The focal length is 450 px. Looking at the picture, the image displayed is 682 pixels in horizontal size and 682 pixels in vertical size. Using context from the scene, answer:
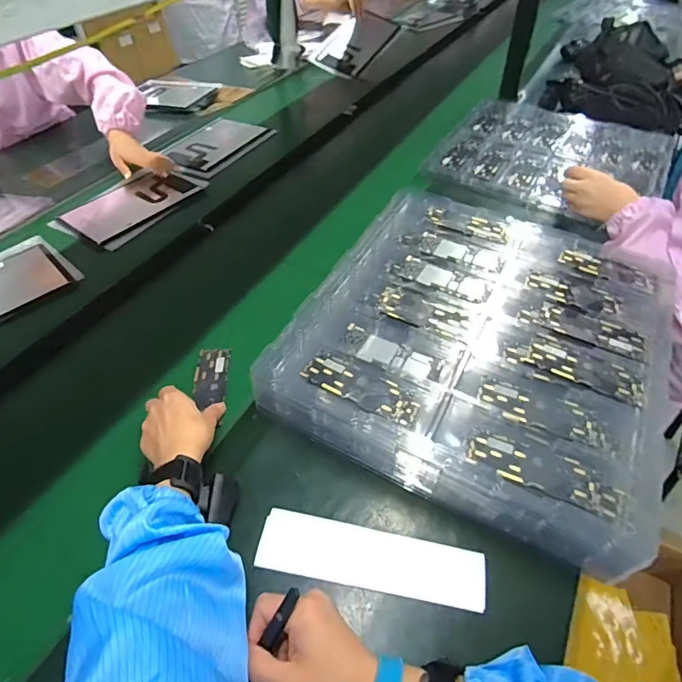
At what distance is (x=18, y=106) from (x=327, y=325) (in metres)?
1.127

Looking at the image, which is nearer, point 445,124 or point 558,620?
point 558,620

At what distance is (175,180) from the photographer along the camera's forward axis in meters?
0.954

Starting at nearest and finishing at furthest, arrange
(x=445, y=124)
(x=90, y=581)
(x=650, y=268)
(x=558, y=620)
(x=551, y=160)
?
(x=90, y=581), (x=558, y=620), (x=650, y=268), (x=551, y=160), (x=445, y=124)

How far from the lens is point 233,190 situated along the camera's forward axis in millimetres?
977

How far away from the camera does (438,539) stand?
1.535 ft

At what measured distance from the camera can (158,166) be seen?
952 mm

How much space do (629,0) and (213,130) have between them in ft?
7.258

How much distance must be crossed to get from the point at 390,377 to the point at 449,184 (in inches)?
21.47

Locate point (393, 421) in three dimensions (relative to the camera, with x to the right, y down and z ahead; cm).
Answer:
(5.5, 8.4, 48.1)

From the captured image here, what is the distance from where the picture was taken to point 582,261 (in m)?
0.650

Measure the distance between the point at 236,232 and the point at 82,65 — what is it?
602 millimetres

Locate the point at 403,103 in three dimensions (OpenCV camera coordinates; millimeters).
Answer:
(169, -646, 1225)

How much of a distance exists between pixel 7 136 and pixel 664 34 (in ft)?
8.468

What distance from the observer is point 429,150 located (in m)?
1.004

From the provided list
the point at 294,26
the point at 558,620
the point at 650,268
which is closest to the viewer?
the point at 558,620

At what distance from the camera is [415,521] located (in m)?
0.476

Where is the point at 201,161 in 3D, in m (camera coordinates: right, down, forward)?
(-0.317, -0.408, 1.017)

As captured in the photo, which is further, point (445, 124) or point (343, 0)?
point (343, 0)

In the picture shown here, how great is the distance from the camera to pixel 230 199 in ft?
3.120

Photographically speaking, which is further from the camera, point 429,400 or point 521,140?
point 521,140

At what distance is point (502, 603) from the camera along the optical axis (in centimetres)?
43.3

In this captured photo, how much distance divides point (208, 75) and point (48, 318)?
2265 millimetres
